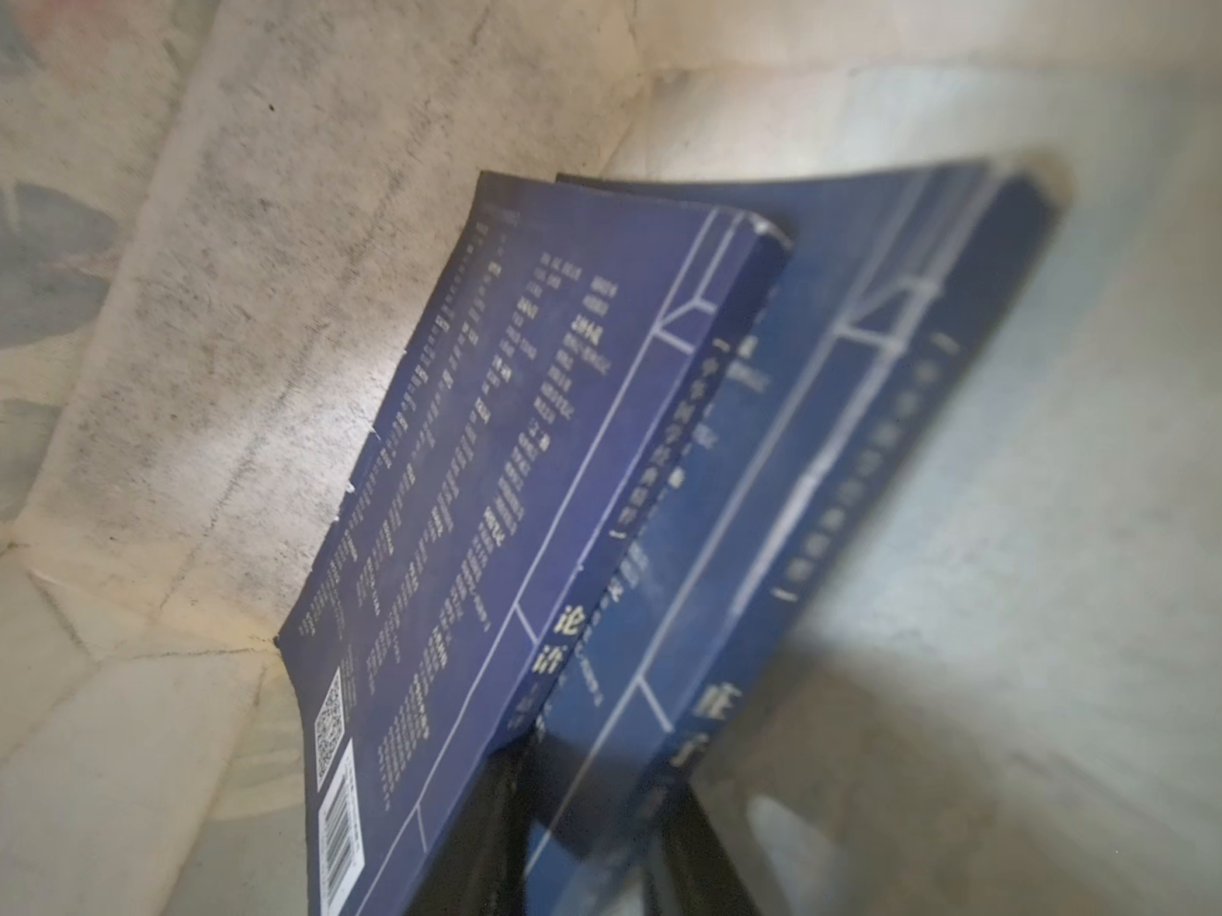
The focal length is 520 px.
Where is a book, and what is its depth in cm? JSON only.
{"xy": [596, 300], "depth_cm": 9.9}
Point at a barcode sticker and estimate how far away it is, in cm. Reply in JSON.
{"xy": [343, 855], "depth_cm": 11.6}
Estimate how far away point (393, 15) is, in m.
0.125
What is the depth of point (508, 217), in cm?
13.1
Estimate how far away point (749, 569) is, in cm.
7.1
